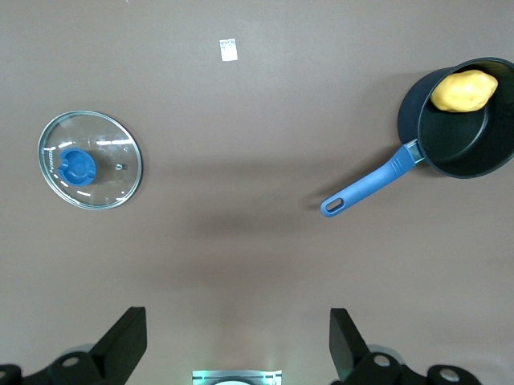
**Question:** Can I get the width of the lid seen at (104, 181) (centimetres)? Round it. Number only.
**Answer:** 17

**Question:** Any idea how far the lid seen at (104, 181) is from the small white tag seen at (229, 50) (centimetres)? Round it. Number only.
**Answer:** 30

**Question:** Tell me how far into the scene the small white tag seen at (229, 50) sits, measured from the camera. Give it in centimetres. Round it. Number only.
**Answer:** 48

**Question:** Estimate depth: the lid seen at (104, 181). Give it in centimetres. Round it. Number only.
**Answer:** 53

